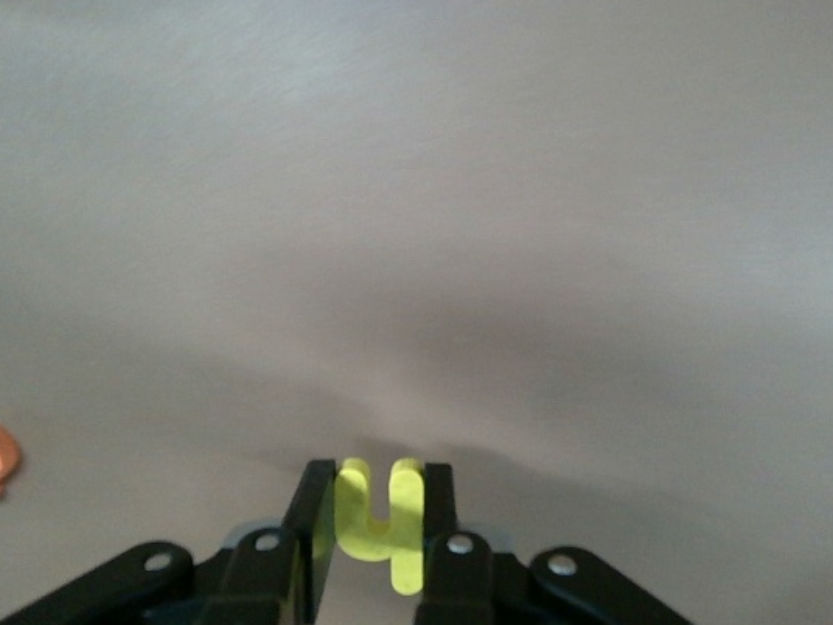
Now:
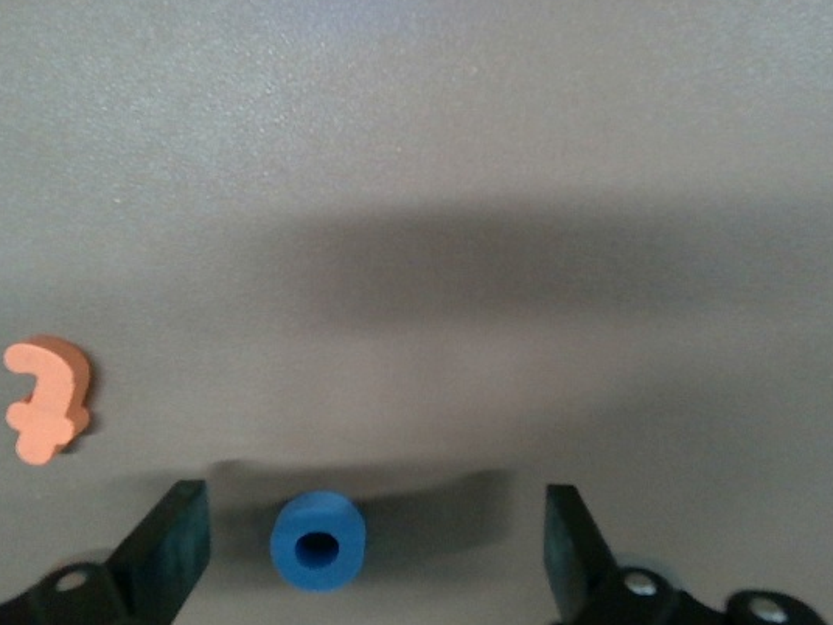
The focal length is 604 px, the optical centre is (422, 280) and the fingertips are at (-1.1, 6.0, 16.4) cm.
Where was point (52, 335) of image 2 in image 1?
[1, 425]
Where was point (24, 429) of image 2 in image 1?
out of view
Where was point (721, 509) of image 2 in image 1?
out of view
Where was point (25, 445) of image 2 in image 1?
out of view
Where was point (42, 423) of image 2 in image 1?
out of view
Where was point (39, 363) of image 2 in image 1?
out of view
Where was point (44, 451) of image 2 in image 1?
out of view
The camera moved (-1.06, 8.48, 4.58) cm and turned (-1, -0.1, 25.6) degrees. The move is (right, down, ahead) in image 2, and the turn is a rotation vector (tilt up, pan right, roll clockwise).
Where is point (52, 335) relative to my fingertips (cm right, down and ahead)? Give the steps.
In image 1: (1, 425)
Lens distortion: small
Corrected for the turn = (1, 425) rotated by (1, 0.1, -25.6) degrees = (106, 580)
Shift in y = 580 − 335 = 245 px
Pixels from centre = 580 − 280 = 300 px
Depth = (focal length × move down − pixels from centre × move ahead) ÷ shift = (604 × 8.48 − 300 × 4.58) ÷ 245 = (5121.92 − 1374) ÷ 245 = 3747.92 ÷ 245 = 15.3 cm
Right of the camera = (x − centre x) × depth ÷ focal length = (52 − 422) × 15.3 ÷ 604 = -9.4 cm
Down from the camera = (y − centre y) × depth ÷ focal length = (335 − 280) × 15.3 ÷ 604 = 1.4 cm
From the fingertips = (right, down, depth) − fingertips = (-9.4, 1.4, 15.3) − (-1.1, 6.0, 16.4) = (-8.3, -4.6, -1.1) cm
If I closed now, would that point be between the fingertips? no
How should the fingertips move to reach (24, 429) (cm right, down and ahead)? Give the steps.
In image 1: out of view, so can't triangulate
Depth by eye ≈ 14.7 cm
Right of the camera = (x − centre x) × depth ÷ focal length = (24 − 422) × 14.7 ÷ 604 = -9.7 cm
Down from the camera = (y − centre y) × depth ÷ focal length = (429 − 280) × 14.7 ÷ 604 = 3.6 cm
From the fingertips = (right, down, depth) − fingertips = (-9.7, 3.6, 14.7) − (-1.1, 6.0, 16.4) = (-8.6, -2.4, -1.7) cm
If I closed now, would that point be between the fingertips? no
